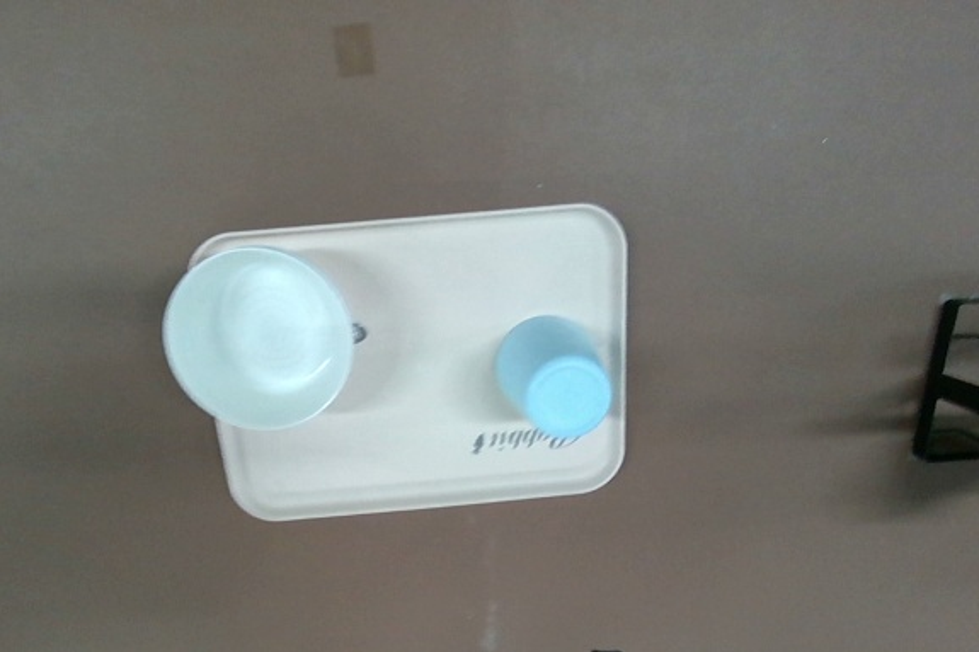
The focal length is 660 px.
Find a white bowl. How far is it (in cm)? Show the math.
Pixel: (256, 337)
Edge pixels: (164, 338), (353, 338)
Size in the image = 353 - 164 = 189 px
True size ~ 12.1 cm
Depth = focal length * true size / size in the image = 660 * 12.1 / 189 = 42.3 cm
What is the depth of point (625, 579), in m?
0.56
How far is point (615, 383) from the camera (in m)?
0.50
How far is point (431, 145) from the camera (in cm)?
44.1
